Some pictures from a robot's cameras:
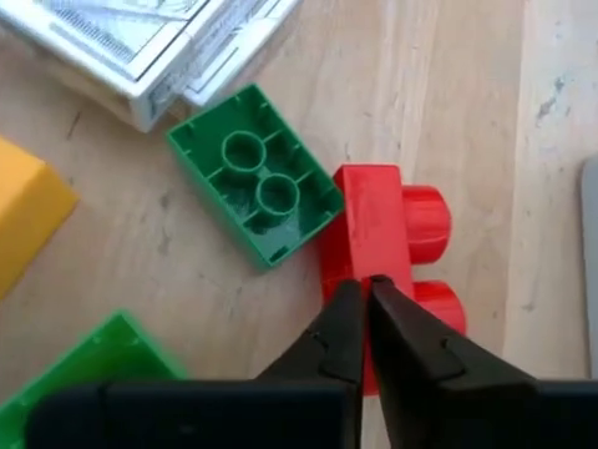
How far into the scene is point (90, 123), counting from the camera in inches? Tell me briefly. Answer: Around 4.1 in.
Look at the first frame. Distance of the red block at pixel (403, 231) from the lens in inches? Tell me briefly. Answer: Depth: 3.9 in.
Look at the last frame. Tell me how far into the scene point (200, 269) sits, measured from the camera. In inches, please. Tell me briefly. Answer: Maybe 4.2 in.
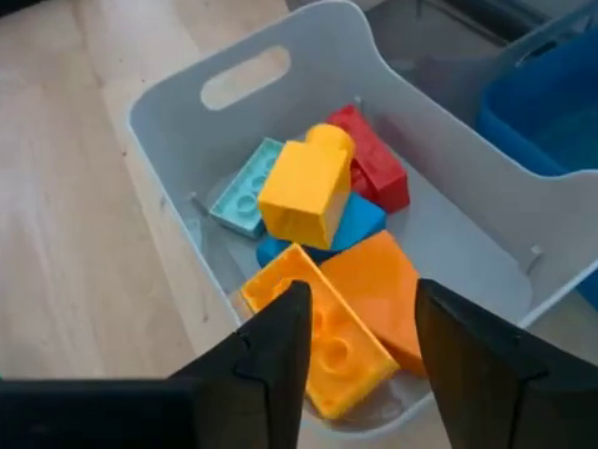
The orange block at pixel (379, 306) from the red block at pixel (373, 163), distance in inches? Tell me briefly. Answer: Somewhere around 3.2 in.
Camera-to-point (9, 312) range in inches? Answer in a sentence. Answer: It's roughly 9.8 in from the lens.
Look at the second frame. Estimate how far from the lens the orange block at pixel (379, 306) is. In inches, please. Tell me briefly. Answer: Maybe 6.8 in.
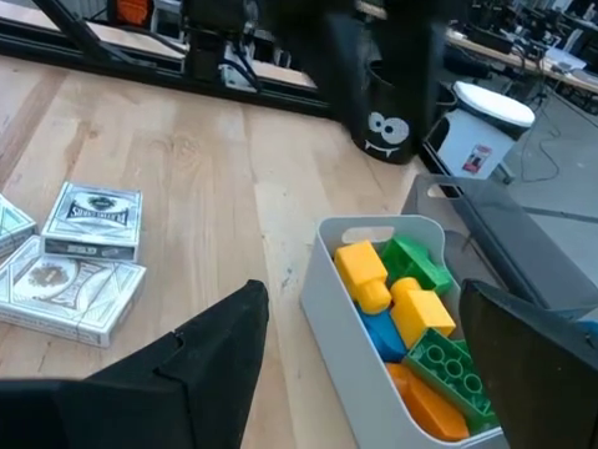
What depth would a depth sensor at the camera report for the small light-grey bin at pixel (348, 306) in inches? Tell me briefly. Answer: About 11.2 in from the camera.
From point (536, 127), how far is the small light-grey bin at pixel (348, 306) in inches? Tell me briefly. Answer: ~177.5 in
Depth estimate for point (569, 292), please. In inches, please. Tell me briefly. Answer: Roughly 15.9 in from the viewpoint.
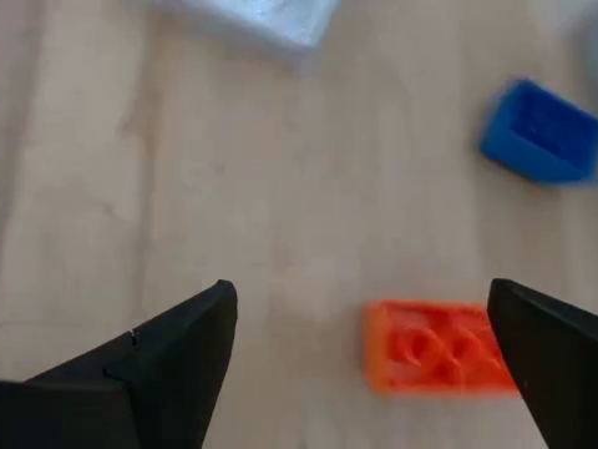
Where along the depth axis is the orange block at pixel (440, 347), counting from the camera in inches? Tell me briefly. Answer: Depth: 5.5 in.
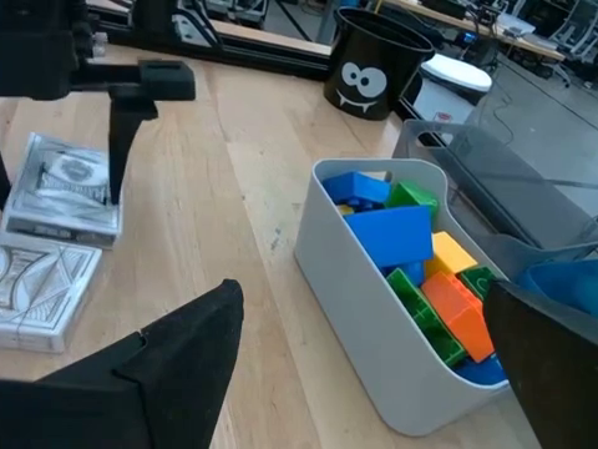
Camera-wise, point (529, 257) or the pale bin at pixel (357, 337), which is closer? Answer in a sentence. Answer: The closer one is the pale bin at pixel (357, 337).
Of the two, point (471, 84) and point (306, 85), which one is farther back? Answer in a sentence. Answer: Point (471, 84) is the farther one.
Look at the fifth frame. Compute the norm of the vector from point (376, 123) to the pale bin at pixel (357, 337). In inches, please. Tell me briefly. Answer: About 16.2 in.
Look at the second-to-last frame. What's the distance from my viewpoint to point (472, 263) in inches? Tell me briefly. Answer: About 6.8 in.
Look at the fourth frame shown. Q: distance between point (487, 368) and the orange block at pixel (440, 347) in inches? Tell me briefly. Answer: approx 0.8 in
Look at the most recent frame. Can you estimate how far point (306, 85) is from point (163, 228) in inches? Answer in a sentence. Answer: That's roughly 15.4 in.
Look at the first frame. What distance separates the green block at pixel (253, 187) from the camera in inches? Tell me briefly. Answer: 3.9 in from the camera.
